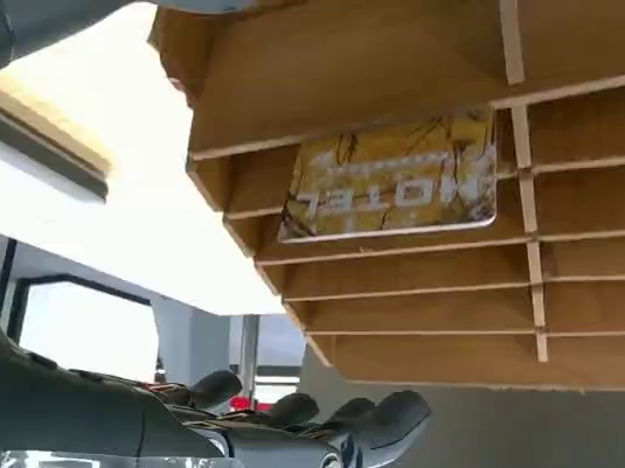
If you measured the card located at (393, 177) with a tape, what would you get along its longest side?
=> About 0.052 m
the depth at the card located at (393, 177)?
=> About 0.124 m
